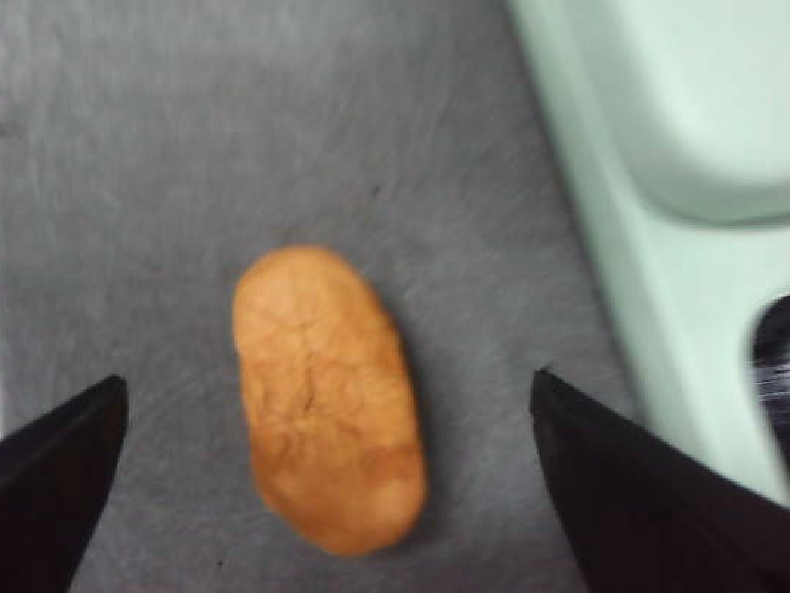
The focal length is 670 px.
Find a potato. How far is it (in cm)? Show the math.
Location: (326, 432)
Edges: (304, 245), (352, 555)
Apparent size = √((352 - 304)² + (555 - 245)²) = 314 px
Physical size ≈ 9.2 cm
Depth = focal length × physical size / apparent size = 670 × 9.2 / 314 = 19.6 cm
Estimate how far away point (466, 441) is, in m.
0.234
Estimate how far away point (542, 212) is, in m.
0.264
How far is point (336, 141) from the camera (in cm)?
26.7
